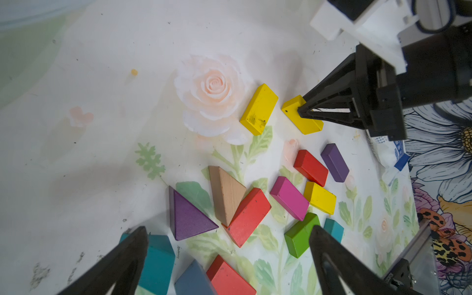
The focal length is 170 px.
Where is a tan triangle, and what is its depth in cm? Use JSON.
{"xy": [228, 191], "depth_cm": 17.0}
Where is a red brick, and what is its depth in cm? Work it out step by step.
Location: (307, 165)
Edges: (304, 176), (318, 160)
Span in pixels = sqrt((318 - 304)^2 + (176 - 160)^2) = 21 px
Actual span: about 3.3 cm
Distance from the camera = focal length * actual span / span in pixels = 170 * 3.3 / 21 = 26.7 cm
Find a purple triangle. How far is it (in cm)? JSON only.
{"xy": [190, 222], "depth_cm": 14.9}
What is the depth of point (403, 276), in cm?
36.1
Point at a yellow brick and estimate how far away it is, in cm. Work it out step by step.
Location: (261, 106)
Edges: (249, 130), (270, 89)
Span in pixels = sqrt((270 - 249)^2 + (130 - 89)^2) = 46 px
Actual span: about 6.3 cm
Distance from the camera = focal length * actual span / span in pixels = 170 * 6.3 / 46 = 23.3 cm
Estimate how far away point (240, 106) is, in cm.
22.1
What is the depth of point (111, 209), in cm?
14.7
